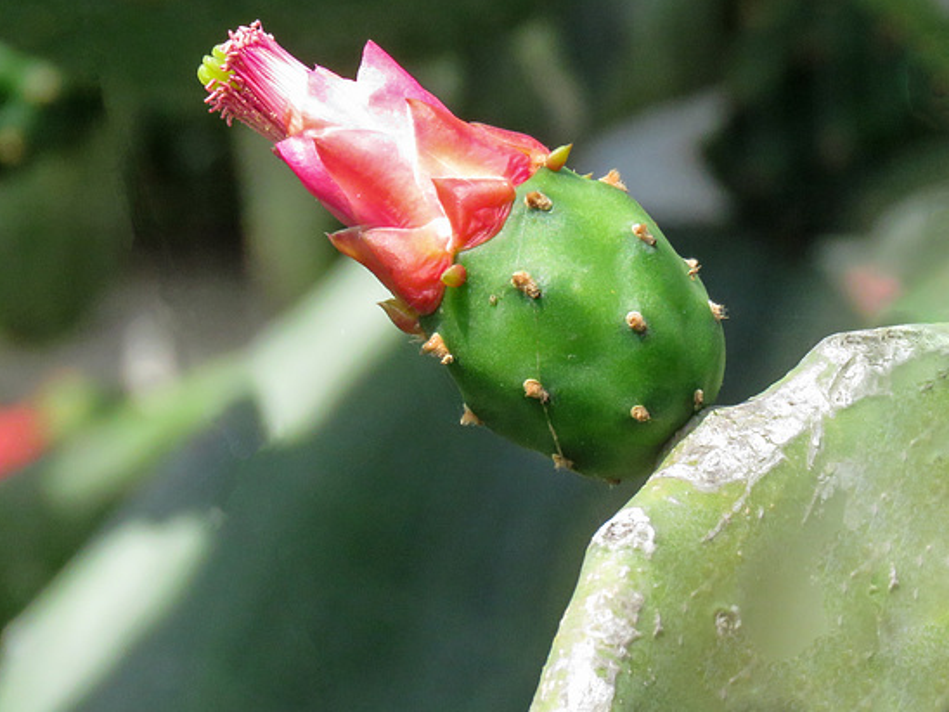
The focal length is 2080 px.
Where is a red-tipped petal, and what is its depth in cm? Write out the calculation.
Pixel: (470, 146)
Edge pixels: (414, 130), (535, 167)
Size in pixels = sqrt((535 - 414)**2 + (167 - 130)**2) = 127 px
True size ~ 1.6 cm
Distance = focal length * true size / size in pixels = 2080 * 1.6 / 127 = 26.2 cm
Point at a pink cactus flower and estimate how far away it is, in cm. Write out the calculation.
Pixel: (376, 158)
Edge pixels: (217, 47), (487, 238)
Size in pixels = sqrt((487 - 217)**2 + (238 - 47)**2) = 331 px
True size ~ 4.1 cm
Distance = focal length * true size / size in pixels = 2080 * 4.1 / 331 = 25.8 cm
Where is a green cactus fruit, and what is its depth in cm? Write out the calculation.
Pixel: (579, 328)
Edge pixels: (513, 207), (655, 459)
Size in pixels = sqrt((655 - 513)**2 + (459 - 207)**2) = 289 px
True size ~ 3.5 cm
Distance = focal length * true size / size in pixels = 2080 * 3.5 / 289 = 25.2 cm
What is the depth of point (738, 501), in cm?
23.6
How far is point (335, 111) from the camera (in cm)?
25.9
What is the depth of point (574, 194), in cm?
25.5
